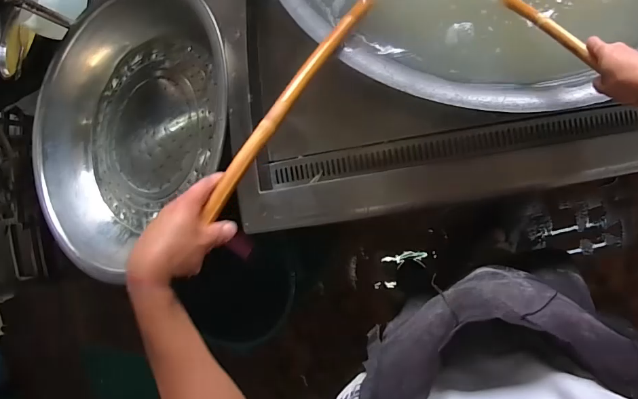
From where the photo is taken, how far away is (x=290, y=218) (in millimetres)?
766

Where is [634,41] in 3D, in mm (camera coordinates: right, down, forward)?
(507, -264, 510)

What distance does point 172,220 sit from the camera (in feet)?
1.387

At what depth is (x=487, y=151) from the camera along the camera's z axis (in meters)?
0.675

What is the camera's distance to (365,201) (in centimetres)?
73.2

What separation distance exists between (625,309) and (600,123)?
111.3cm

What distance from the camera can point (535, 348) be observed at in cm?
27.0

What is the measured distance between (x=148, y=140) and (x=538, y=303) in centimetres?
90.9

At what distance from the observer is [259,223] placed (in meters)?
0.792

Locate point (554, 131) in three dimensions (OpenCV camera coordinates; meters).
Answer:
(0.400, -0.116, 0.632)

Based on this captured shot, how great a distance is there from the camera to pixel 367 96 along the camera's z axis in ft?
2.736

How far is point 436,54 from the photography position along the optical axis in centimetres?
60.6

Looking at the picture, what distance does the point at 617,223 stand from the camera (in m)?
1.240

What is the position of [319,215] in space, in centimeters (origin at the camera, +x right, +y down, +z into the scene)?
(0.0, 2.8, 75.8)
